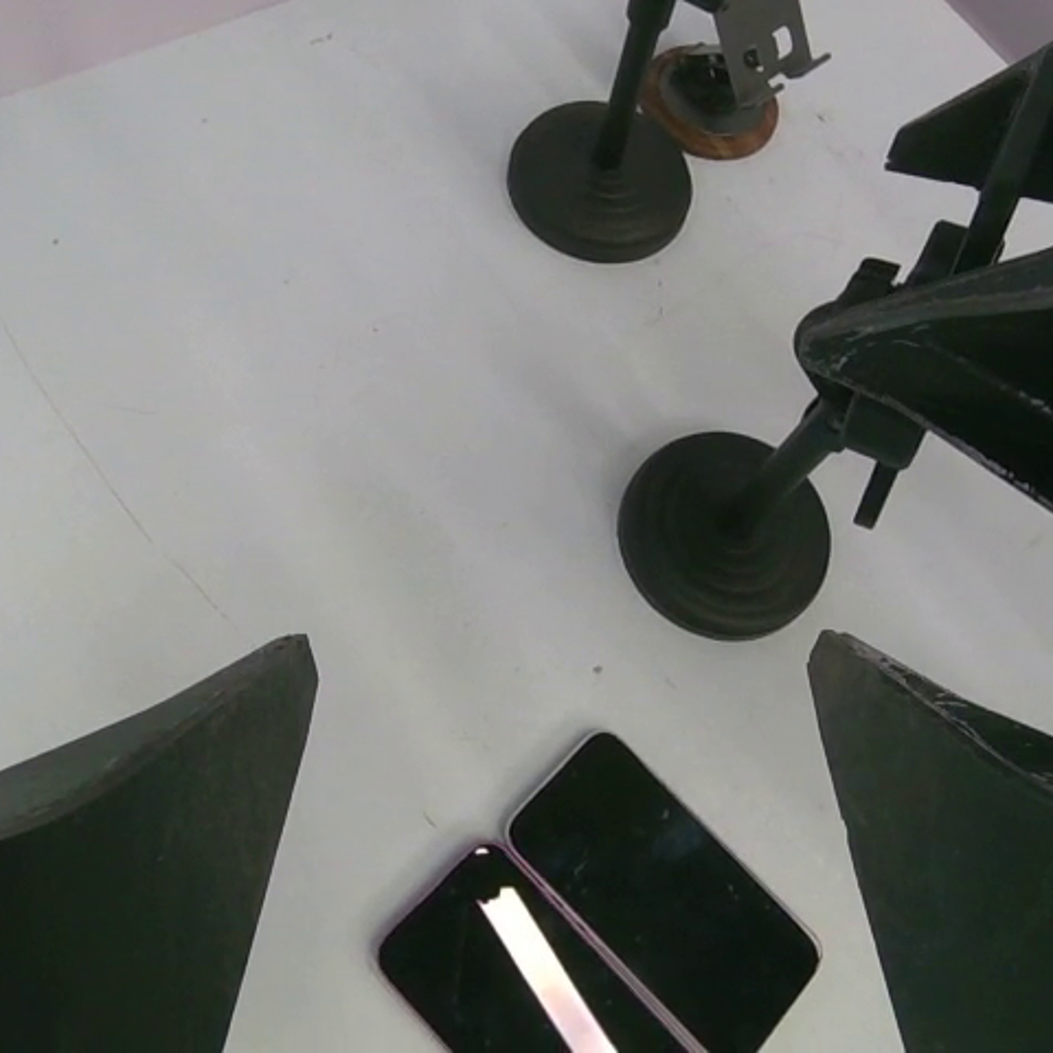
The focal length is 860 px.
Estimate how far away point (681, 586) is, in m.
0.429
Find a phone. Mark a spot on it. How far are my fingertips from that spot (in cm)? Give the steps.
Where the fingertips would meet: pixel (560, 635), depth ~ 14.9 cm
Phone: pixel (604, 834), depth ~ 38.7 cm
Ahead = object depth - fingertip depth = 38.7 - 14.9 = 23.8 cm
Right of the fingertips ~ 1.7 cm
Down from the fingertips ~ 11.9 cm
Distance = sqrt(ahead**2 + right**2 + down**2) = sqrt(23.8**2 + 1.7**2 + 11.9**2) = 26.7 cm
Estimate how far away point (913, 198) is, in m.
0.563
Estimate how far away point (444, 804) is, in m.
0.386
